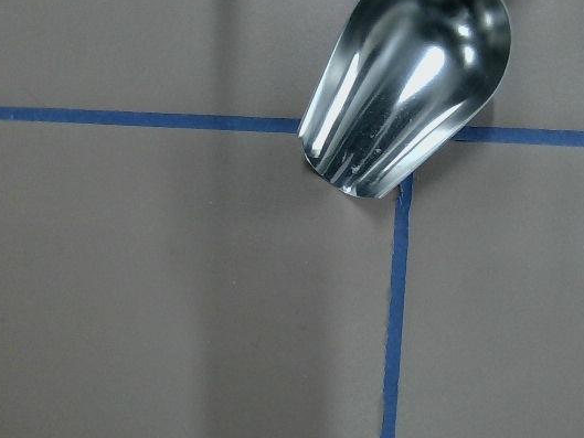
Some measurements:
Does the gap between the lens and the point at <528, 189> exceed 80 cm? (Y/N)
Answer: N
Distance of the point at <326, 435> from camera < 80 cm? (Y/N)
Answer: Y
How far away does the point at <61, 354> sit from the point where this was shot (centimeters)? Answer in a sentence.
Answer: From where the picture was taken, the point at <61, 354> is about 38.1 cm away.
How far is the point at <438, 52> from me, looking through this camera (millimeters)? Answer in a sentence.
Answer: The depth of the point at <438, 52> is 305 mm.
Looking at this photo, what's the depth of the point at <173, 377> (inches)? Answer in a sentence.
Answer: The point at <173, 377> is at a depth of 14.5 in.
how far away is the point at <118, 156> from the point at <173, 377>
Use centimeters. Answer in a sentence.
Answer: The distance separating the point at <173, 377> and the point at <118, 156> is roughly 16.4 cm.
